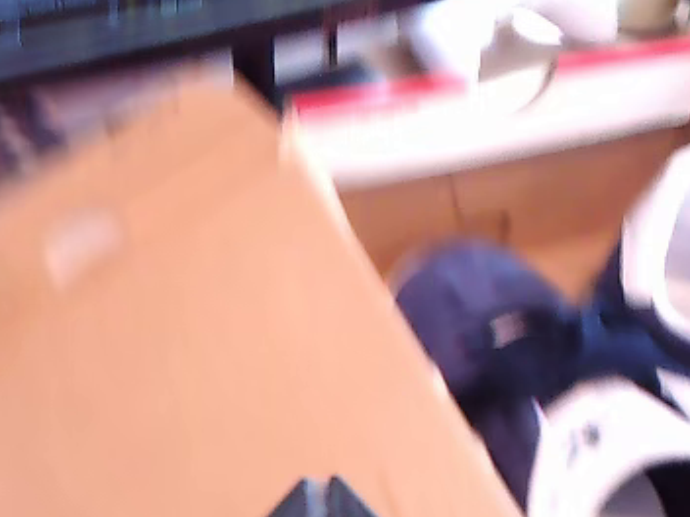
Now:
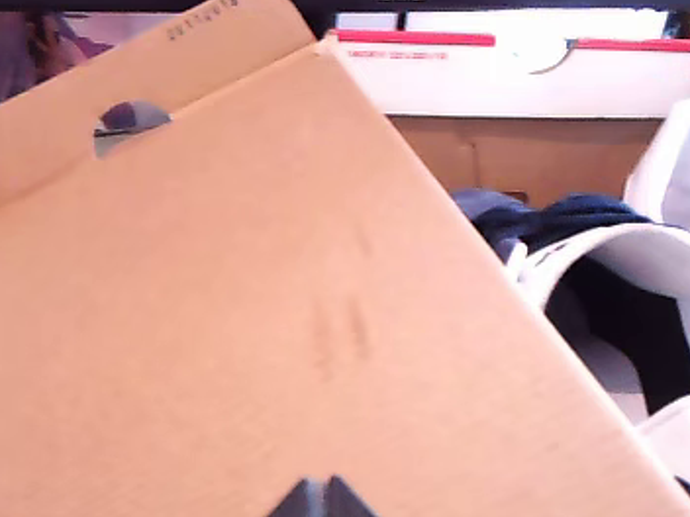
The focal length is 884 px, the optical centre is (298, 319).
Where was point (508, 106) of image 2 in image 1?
[487, 146]
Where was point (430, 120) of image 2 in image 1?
[406, 173]
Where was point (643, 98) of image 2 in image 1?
[629, 117]
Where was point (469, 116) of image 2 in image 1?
[446, 162]
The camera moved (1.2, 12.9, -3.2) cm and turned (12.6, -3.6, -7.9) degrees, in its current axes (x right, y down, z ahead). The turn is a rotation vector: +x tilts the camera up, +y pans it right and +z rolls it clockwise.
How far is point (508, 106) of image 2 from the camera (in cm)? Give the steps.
Match in image 1: (487, 146)
Lens distortion: small
Without the rotation = (487, 146) rotated by (-12.6, 3.6, 7.9) degrees = (551, 372)
Shift in y = 372 - 106 = 266 px
Pixels from centre = 372 - 319 = 53 px
Depth = (focal length * move down - pixels from centre * move ahead) / shift = (884 * 12.9 - 53 * (-3.2)) / 266 = (11403.6 - (-169.6)) / 266 = 11573.2 / 266 = 43.5 cm
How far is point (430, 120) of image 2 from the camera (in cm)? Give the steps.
Match in image 1: (406, 173)
Lens distortion: small
Without the rotation = (406, 173) rotated by (-12.6, 3.6, 7.9) degrees = (467, 388)
Shift in y = 388 - 120 = 268 px
Pixels from centre = 388 - 319 = 69 px
Depth = (focal length * move down - pixels from centre * move ahead) / shift = (884 * 12.9 - 69 * (-3.2)) / 268 = (11403.6 - (-220.8)) / 268 = 11624.4 / 268 = 43.4 cm
